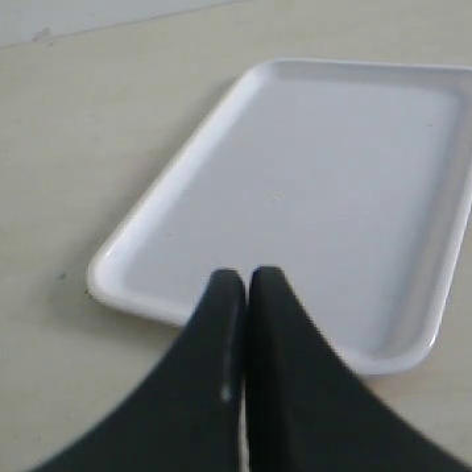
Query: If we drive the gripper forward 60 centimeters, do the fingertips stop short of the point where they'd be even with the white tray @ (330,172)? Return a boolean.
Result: False
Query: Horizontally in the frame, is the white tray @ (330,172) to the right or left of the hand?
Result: Right
